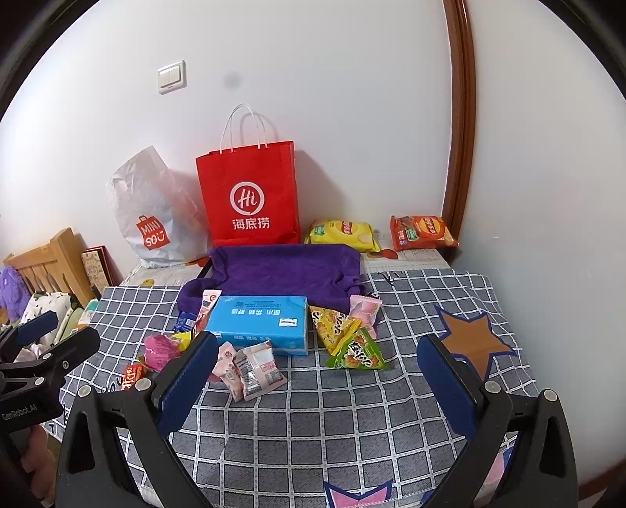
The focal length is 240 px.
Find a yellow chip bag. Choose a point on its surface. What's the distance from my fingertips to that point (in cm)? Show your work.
Where the fingertips would meet: pixel (319, 332), depth ≈ 12.9 cm
Yellow chip bag: pixel (357, 235), depth ≈ 61.4 cm
Ahead = object depth − fingertip depth = 61.4 − 12.9 = 48.5 cm
Right of the fingertips ≈ 10.1 cm
Down from the fingertips ≈ -11.5 cm
Straight-line distance = √(ahead² + right² + down²) = √(48.5² + 10.1² + (-11.5)²) = 50.9 cm
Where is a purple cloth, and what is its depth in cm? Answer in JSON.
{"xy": [322, 274], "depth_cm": 52.6}
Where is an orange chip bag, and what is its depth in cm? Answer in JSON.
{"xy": [422, 231], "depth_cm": 62.2}
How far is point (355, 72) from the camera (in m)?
0.46
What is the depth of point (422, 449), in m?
0.21
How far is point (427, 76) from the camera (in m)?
0.45
